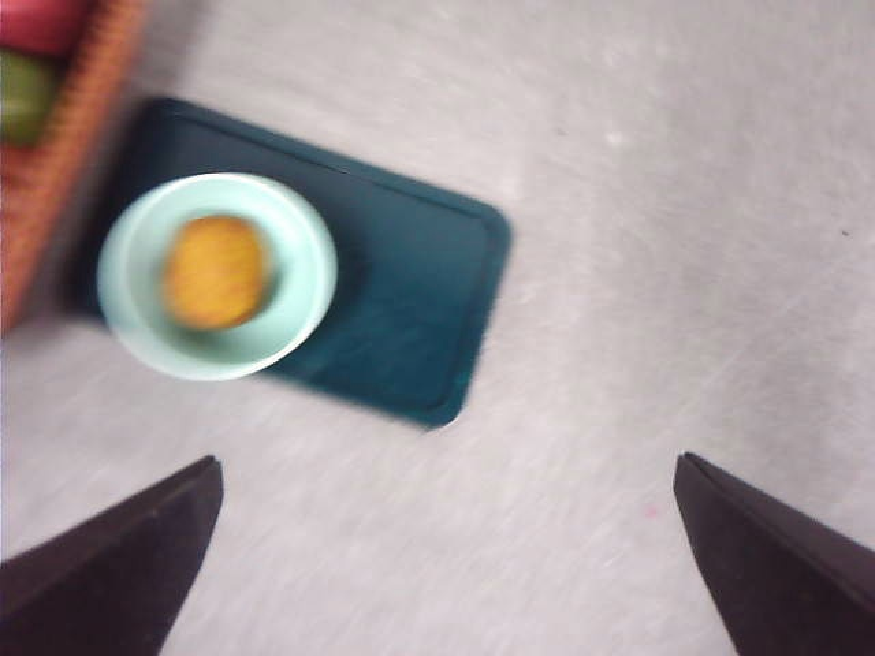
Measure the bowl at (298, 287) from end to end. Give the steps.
Physical span ≈ 11.9 cm
Edges: (217, 174), (217, 379)
Apparent span = 379 − 174 = 205 px
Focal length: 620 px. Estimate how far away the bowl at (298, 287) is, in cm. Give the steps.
Depth = focal length × physical span ÷ apparent span = 620 × 11.9 ÷ 205 = 36.0 cm
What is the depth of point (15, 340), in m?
0.39
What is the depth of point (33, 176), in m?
0.34
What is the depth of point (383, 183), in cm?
42.4
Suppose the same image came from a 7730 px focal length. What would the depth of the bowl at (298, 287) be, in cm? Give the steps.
Depth = focal length × physical span ÷ apparent span = 7730 × 11.9 ÷ 205 = 448.7 cm
